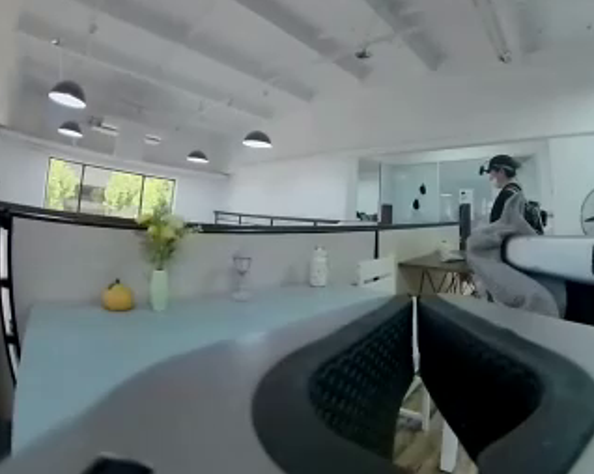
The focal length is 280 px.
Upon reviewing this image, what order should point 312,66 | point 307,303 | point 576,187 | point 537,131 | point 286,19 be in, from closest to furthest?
point 307,303 < point 576,187 < point 537,131 < point 286,19 < point 312,66

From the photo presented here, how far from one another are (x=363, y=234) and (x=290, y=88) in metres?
4.369

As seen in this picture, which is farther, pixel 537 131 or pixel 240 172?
pixel 240 172

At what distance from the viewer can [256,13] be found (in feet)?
10.061

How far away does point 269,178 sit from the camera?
20.330ft

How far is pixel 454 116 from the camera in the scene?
135.21 inches

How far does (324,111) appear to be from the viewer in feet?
17.370

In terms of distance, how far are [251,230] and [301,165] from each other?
181.34 inches

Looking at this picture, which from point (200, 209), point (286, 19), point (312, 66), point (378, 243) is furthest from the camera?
point (200, 209)

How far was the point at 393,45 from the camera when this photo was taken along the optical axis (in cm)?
330.2

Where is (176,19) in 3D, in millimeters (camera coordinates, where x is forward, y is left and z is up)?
(3499, 2029, 2930)

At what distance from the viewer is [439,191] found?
4669mm

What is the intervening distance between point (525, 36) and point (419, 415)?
419.6cm

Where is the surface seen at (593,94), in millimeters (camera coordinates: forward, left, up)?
(1855, -3547, 1592)

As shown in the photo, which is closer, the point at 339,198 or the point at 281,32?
the point at 281,32

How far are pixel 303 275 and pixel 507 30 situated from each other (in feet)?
11.403

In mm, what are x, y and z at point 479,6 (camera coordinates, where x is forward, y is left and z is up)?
(1840, -1744, 2383)

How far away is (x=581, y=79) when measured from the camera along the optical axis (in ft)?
6.309

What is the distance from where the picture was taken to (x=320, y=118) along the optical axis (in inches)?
210.97

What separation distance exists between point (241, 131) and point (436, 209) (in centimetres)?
470.5

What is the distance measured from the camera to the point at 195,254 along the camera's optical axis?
44.04 inches

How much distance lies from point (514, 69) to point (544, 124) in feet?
3.208

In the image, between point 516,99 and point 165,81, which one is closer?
point 516,99
